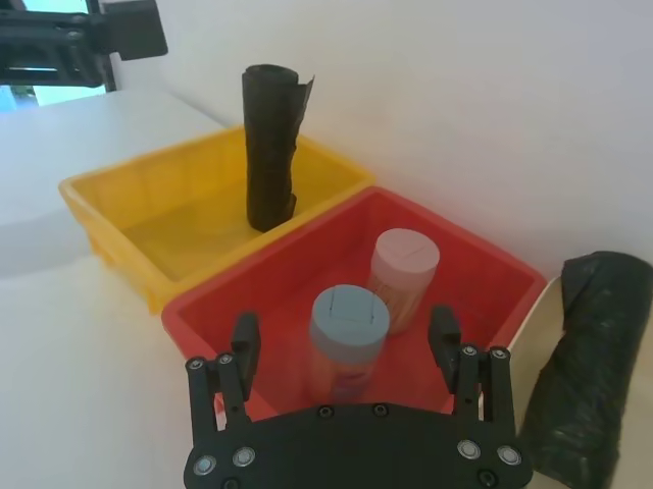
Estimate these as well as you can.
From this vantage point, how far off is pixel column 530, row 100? Approximately 0.306 m
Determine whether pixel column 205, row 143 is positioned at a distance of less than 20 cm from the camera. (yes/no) No
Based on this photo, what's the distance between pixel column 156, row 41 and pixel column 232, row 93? Approximately 0.464 m
